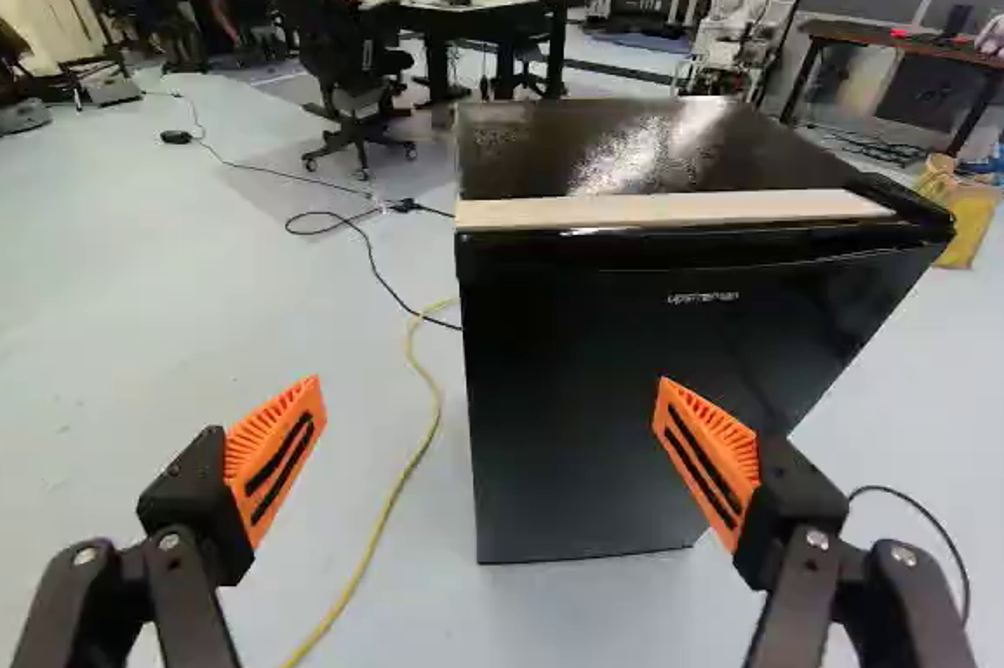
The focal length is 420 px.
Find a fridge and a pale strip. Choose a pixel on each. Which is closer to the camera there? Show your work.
Fridge: pixel (611, 407), depth ≈ 50.4 cm
Pale strip: pixel (665, 209), depth ≈ 39.3 cm
Depths: 39.3 < 50.4
Closer to the camera: pale strip
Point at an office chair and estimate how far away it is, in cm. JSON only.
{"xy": [345, 42], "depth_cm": 171.9}
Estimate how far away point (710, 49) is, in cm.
257.6
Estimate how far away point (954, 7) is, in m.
2.186
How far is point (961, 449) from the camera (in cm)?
104.9
